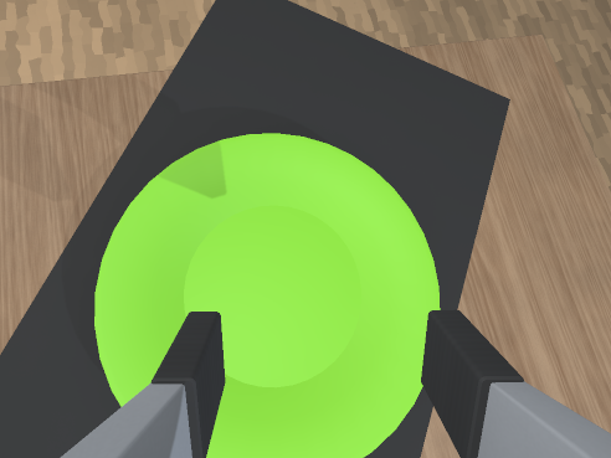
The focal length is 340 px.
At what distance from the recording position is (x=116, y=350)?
0.476ft

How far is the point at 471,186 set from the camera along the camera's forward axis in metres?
0.21

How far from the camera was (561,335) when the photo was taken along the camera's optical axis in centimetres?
20.4

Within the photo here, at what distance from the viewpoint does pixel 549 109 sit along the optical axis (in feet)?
0.79

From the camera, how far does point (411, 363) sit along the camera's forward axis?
0.17m

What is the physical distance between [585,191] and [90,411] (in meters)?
0.31

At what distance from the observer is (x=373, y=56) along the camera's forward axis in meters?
0.22

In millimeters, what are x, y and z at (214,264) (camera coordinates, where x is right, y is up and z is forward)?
(-48, -18, 173)

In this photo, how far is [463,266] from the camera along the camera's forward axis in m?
0.20

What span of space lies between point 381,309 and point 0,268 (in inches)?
7.52

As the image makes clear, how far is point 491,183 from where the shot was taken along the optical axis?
21.9cm

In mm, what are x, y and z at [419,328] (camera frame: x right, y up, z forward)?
(56, -49, 173)
